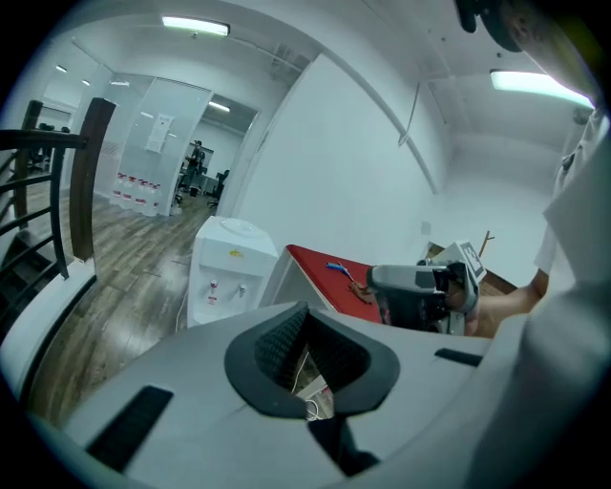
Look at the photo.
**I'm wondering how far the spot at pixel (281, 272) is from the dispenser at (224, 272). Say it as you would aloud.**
sixty-four centimetres

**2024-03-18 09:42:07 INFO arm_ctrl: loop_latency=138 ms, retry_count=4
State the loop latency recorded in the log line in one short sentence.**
The loop latency was 138 ms.

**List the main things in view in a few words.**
Water dispenser, table, railing, glass partition, ceiling lights, office chairs, gripper, person's arm

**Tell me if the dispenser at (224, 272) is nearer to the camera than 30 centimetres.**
no

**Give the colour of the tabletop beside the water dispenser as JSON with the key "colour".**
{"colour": "red"}

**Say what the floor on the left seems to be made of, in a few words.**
Wood or wood-look planks

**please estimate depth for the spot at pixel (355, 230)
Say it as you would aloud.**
one hundred twenty-five centimetres

